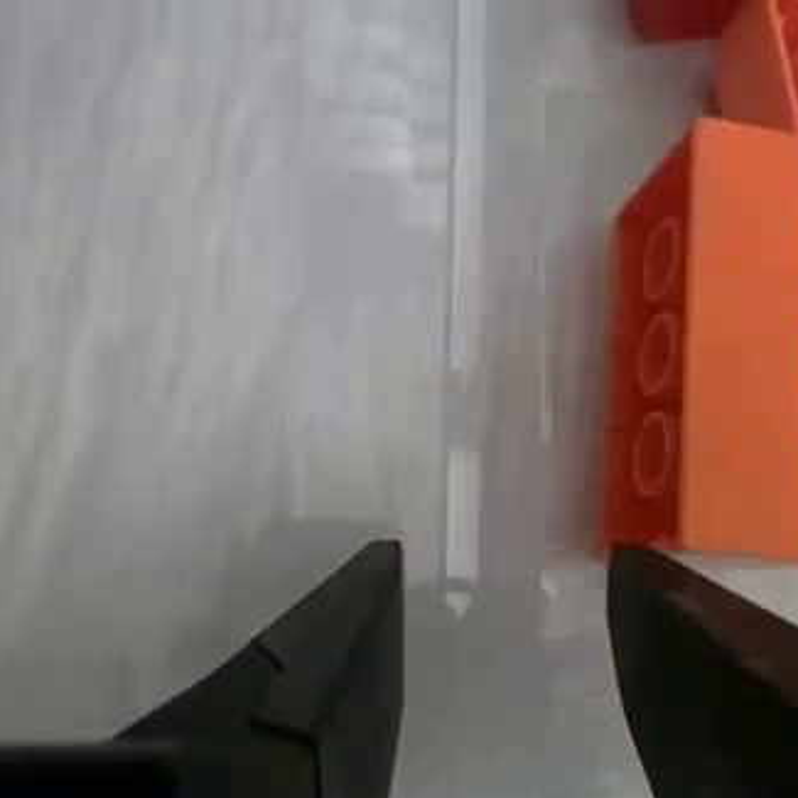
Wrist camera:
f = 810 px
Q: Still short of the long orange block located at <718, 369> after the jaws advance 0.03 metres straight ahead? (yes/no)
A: no
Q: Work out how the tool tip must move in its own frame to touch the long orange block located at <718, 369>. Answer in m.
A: Shift 0.032 metres to the right, 0.026 metres up and 0.015 metres forward.
